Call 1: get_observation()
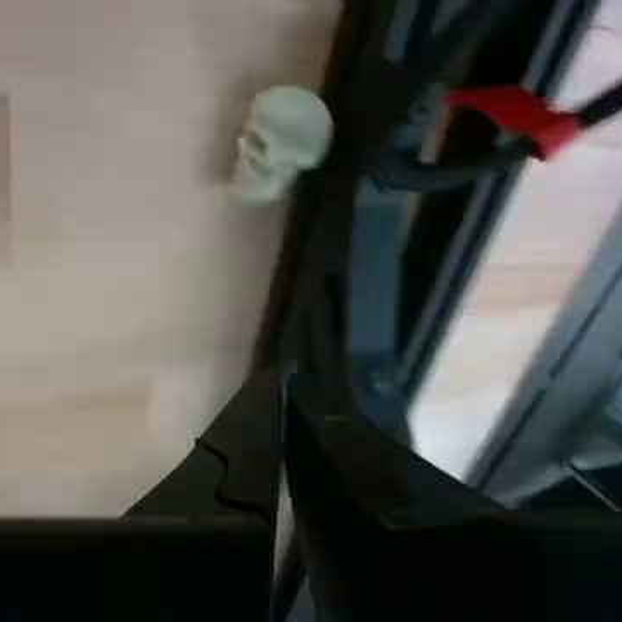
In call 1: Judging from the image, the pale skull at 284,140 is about thirty-four millimetres long.
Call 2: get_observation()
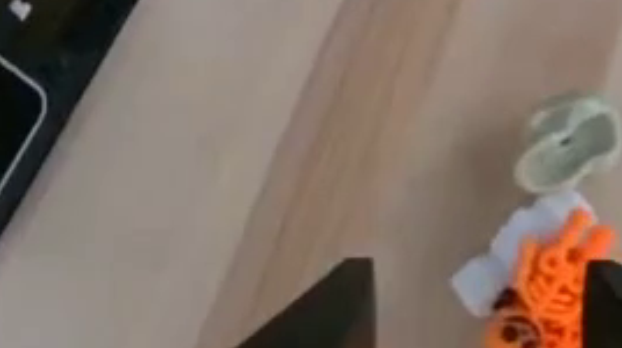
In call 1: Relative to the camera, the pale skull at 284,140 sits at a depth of one hundred forty-eight millimetres.
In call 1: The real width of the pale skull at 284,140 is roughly twenty-three millimetres.
